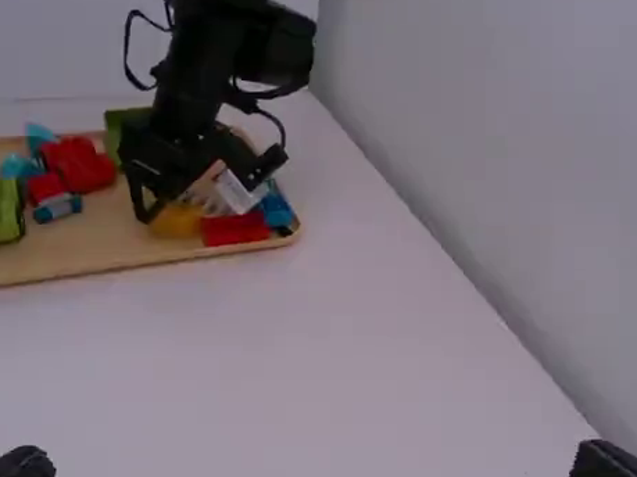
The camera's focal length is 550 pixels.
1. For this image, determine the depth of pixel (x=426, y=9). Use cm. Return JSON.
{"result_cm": 65.0}
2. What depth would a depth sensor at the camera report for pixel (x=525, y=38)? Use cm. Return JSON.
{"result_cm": 51.8}
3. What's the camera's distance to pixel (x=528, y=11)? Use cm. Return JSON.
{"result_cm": 51.4}
